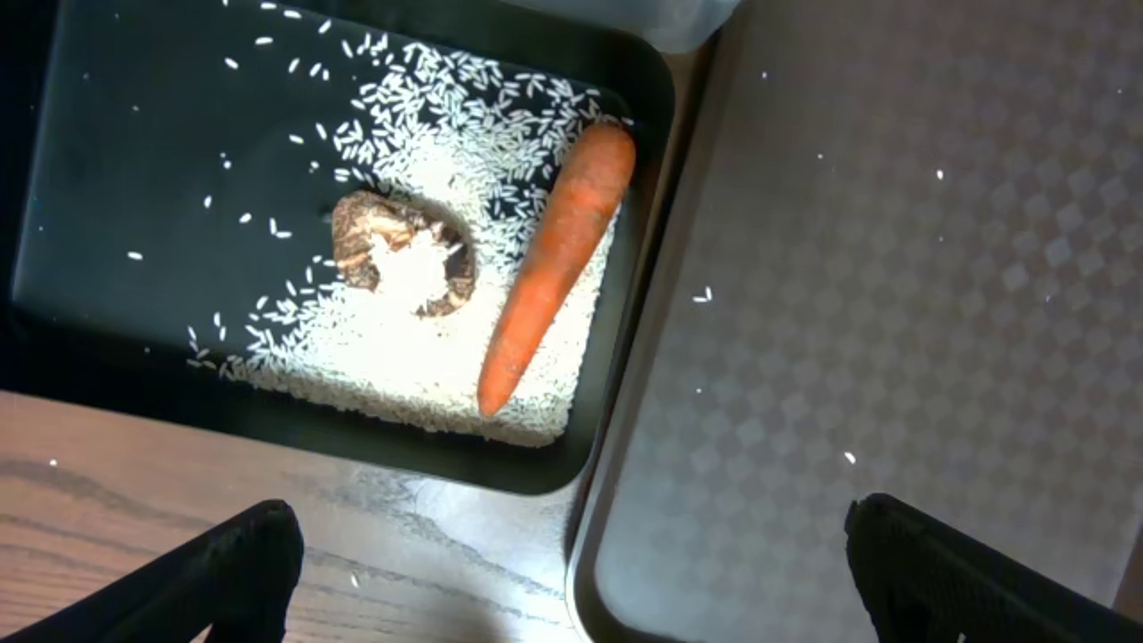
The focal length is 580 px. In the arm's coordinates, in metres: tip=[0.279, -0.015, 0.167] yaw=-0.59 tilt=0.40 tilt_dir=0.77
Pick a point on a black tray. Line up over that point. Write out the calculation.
Black tray: pixel (108, 215)
Going straight down, the gripper lands at: (541, 371)
Gap right in the picture: about -0.189 m
Gap up in the picture: about 0.068 m
Picture right, in the arm's axes = (cos(yaw), sin(yaw)) = (cos(-0.59), sin(-0.59)) = (0.831, -0.556)
Picture up, in the arm's axes = (-sin(yaw), cos(yaw)) = (0.556, 0.831)
Move = gap right * picture right + gap up * picture up = -0.189 * (0.831, -0.556) + 0.068 * (0.556, 0.831) = (-0.119, 0.162) m
Target = tip + move = (0.279, -0.015) + (-0.119, 0.162) = (0.160, 0.147) m
Length of the move = sqrt((-0.119)^2 + 0.162^2) = 0.201 m
Lined up before moving (within 0.02 m)? 0.201 >= 0.02, so no
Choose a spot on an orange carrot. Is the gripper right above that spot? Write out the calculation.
Orange carrot: pixel (554, 268)
Going straight down, the gripper lands at: (541, 371)
Gap right in the picture: about 0.004 m
Gap up in the picture: about 0.046 m
Picture right, in the arm's axes = (cos(yaw), sin(yaw)) = (cos(-0.59), sin(-0.59)) = (0.831, -0.556)
Picture up, in the arm's axes = (-sin(yaw), cos(yaw)) = (0.556, 0.831)
Move = gap right * picture right + gap up * picture up = 0.004 * (0.831, -0.556) + 0.046 * (0.556, 0.831) = (0.029, 0.036) m
Target = tip + move = (0.279, -0.015) + (0.029, 0.036) = (0.308, 0.021) m
Length of the move = sqrt(0.029^2 + 0.036^2) = 0.046 m
Lined up (within 0.02 m)? 0.046 >= 0.02, so no
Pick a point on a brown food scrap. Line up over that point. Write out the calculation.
Brown food scrap: pixel (359, 231)
Going straight down, the gripper lands at: (541, 371)
Gap right in the picture: about -0.074 m
Gap up in the picture: about 0.061 m
Picture right, in the arm's axes = (cos(yaw), sin(yaw)) = (cos(-0.59), sin(-0.59)) = (0.831, -0.556)
Picture up, in the arm's axes = (-sin(yaw), cos(yaw)) = (0.556, 0.831)
Move = gap right * picture right + gap up * picture up = -0.074 * (0.831, -0.556) + 0.061 * (0.556, 0.831) = (-0.028, 0.092) m
Target = tip + move = (0.279, -0.015) + (-0.028, 0.092) = (0.251, 0.077) m
Length of the move = sqrt((-0.028)^2 + 0.092^2) = 0.096 m
Lined up before moving (within 0.02 m)? 0.096 >= 0.02, so no
